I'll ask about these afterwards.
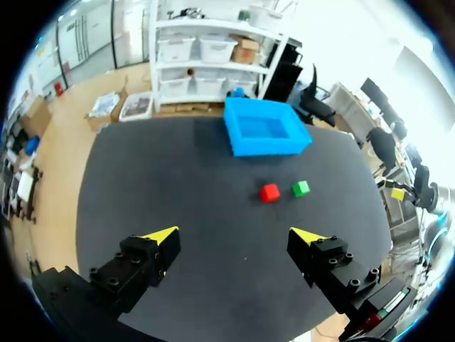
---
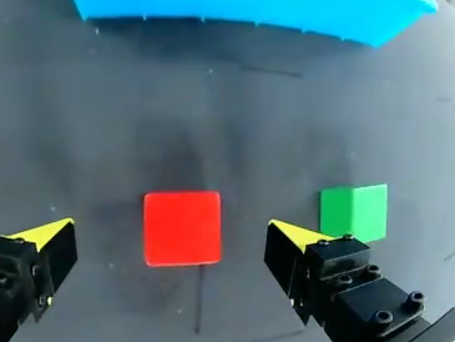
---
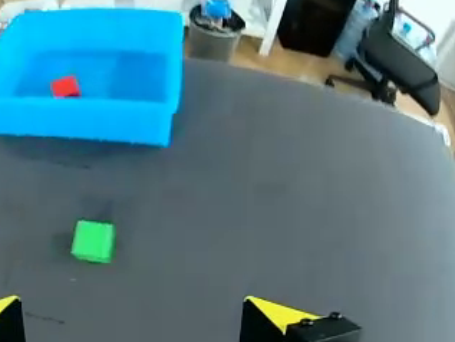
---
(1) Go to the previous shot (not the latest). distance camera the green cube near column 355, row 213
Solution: 123 millimeters
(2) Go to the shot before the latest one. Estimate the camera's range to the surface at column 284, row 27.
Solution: 150 millimeters
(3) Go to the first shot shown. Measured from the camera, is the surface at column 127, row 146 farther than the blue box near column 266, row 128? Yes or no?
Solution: no
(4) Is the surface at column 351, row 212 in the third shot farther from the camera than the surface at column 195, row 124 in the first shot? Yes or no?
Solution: no
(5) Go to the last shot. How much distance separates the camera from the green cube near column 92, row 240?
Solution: 230 millimeters
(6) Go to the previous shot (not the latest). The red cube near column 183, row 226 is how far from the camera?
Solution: 99 millimeters
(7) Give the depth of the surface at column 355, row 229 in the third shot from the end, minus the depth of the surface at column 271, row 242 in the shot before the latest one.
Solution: 256 millimeters
